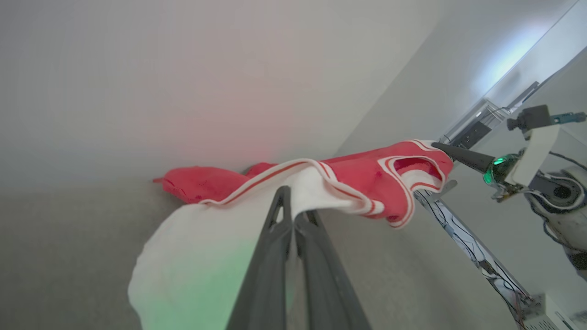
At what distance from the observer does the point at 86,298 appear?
19.2 cm

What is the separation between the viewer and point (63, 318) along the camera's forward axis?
175 millimetres

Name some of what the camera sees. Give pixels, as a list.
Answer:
- cabled metal bar [463,234]
